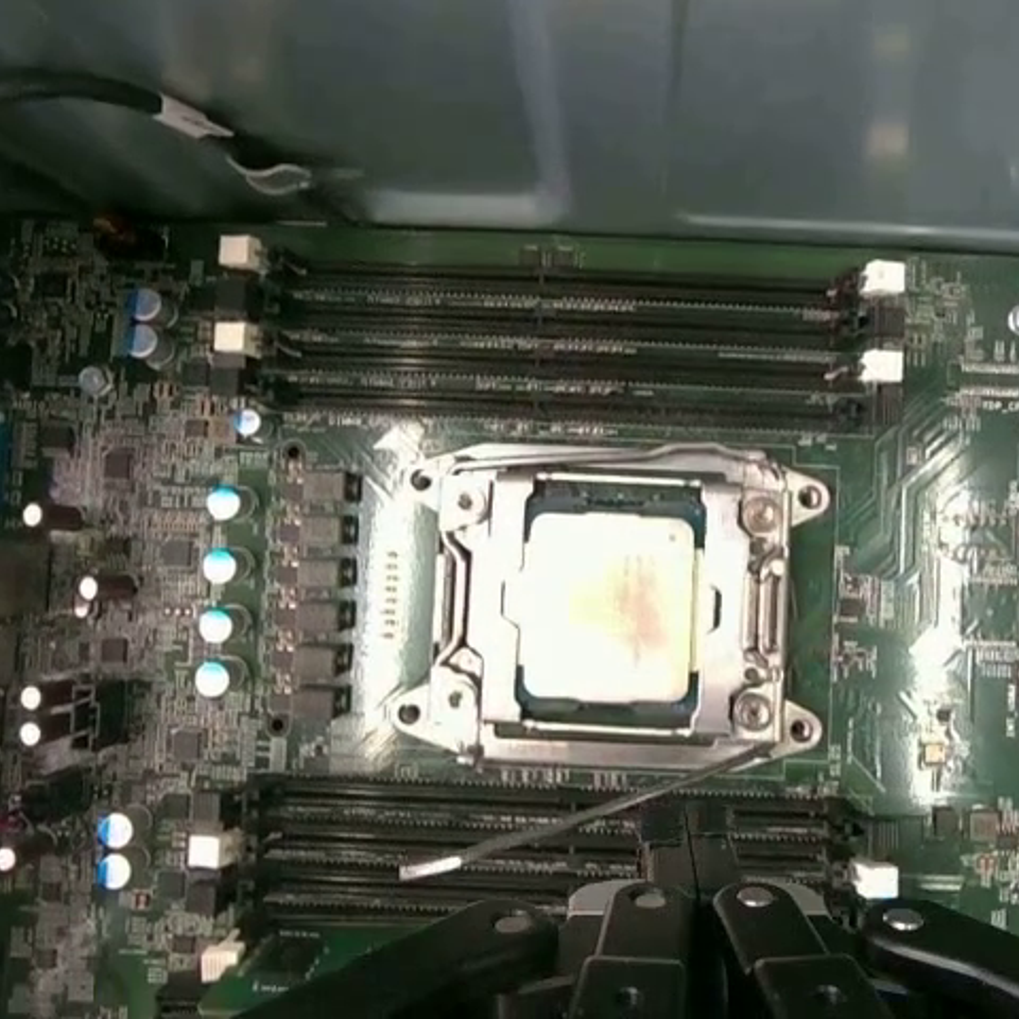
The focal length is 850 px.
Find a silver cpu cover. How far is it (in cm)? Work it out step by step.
Position in the image: (756, 618)
Opposite edges: (594, 764), (603, 446)
Apparent size = √((603 - 594)² + (764 - 446)²) = 318 px
Physical size ≈ 7.5 cm
Depth = focal length · physical size / apparent size = 850 · 7.5 / 318 = 20.0 cm
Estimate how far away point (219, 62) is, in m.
0.150
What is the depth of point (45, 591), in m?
0.201
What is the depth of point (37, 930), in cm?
19.9
